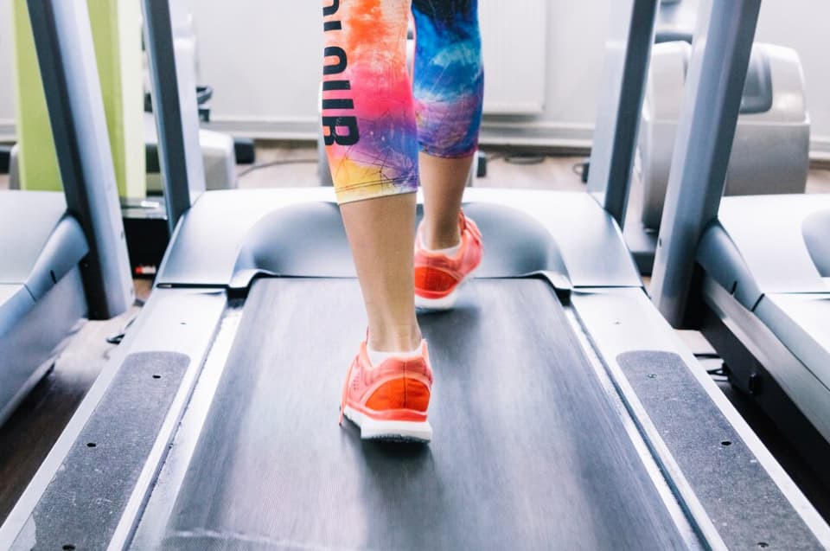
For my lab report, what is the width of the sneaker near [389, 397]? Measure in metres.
0.110 m
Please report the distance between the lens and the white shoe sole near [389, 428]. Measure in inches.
49.6 in
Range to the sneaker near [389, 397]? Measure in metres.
1.251 m
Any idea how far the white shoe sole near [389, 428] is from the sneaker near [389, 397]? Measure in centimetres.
3.6 cm
